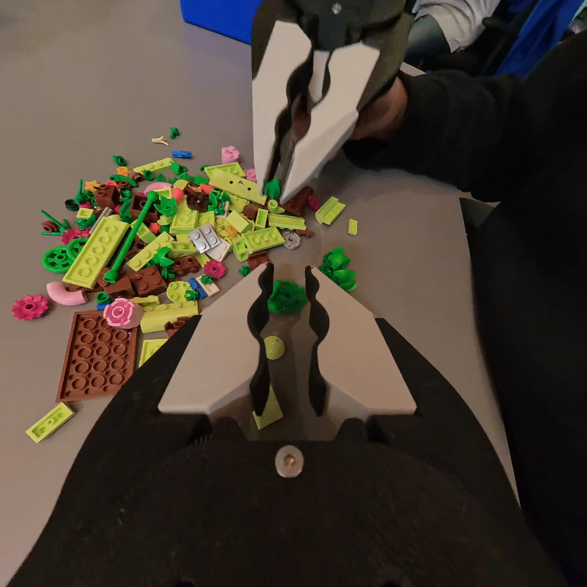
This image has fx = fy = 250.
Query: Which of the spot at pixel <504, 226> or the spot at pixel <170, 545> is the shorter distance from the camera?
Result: the spot at pixel <170, 545>
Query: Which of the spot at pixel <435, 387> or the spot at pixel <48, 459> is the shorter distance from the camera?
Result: the spot at pixel <435, 387>
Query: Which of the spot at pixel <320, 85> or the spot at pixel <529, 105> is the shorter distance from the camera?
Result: the spot at pixel <320, 85>
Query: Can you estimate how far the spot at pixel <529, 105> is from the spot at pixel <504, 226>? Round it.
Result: roughly 14 cm
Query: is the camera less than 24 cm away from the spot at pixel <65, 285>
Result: yes
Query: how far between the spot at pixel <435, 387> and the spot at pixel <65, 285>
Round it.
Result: roughly 20 cm
